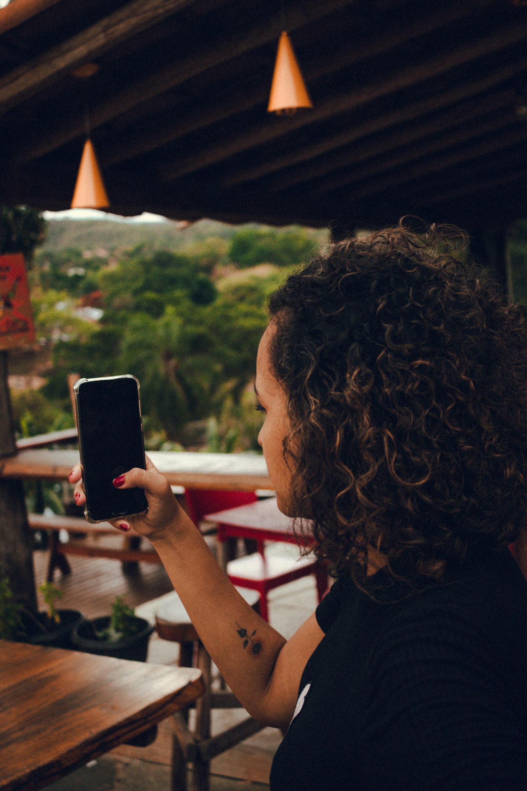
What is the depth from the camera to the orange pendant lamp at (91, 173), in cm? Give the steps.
Opposite edges: (89, 139), (87, 207)
Physical size across the line of sight ≈ 31.9 cm
Size in the image = √((89 - 87)² + (207 - 139)²) = 68 px
Focal length ≈ 670 px
Depth = focal length · physical size / size in the image = 670 · 31.9 / 68 = 314.3 cm
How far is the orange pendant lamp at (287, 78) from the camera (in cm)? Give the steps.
Opposite edges: (282, 31), (309, 108)
Physical size across the line of sight ≈ 31.1 cm
Size in the image = √((309 - 282)² + (108 - 31)²) = 82 px
Depth = focal length · physical size / size in the image = 670 · 31.1 / 82 = 254.1 cm
